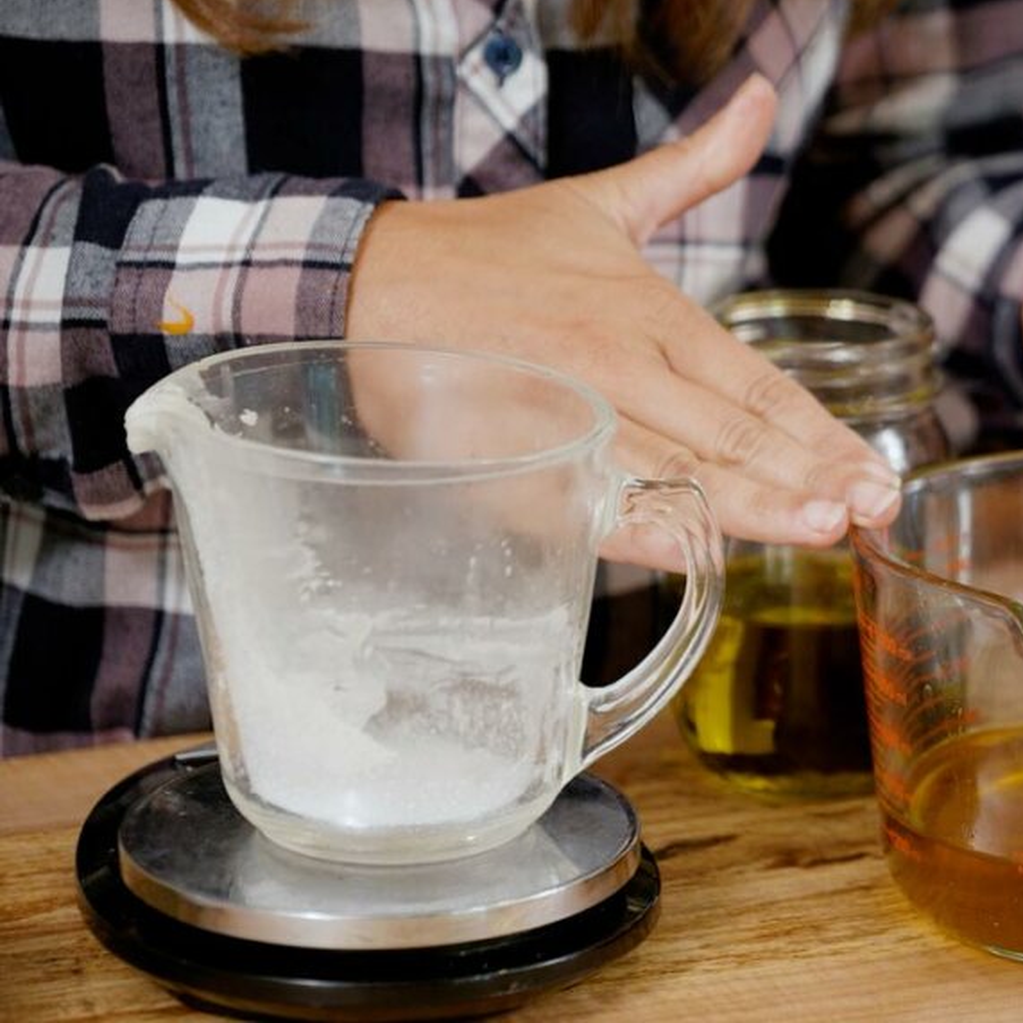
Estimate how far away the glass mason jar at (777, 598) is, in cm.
116.1
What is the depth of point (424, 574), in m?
1.015
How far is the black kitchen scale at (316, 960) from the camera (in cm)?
101.6
